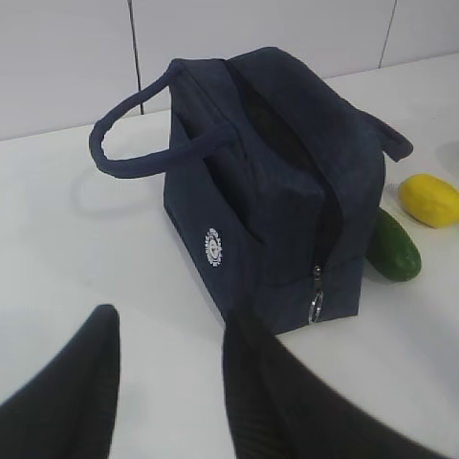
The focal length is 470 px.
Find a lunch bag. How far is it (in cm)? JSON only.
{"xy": [276, 191], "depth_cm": 33.1}
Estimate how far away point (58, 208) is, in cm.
57.8
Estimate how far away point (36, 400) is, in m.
0.076
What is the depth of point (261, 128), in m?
0.365
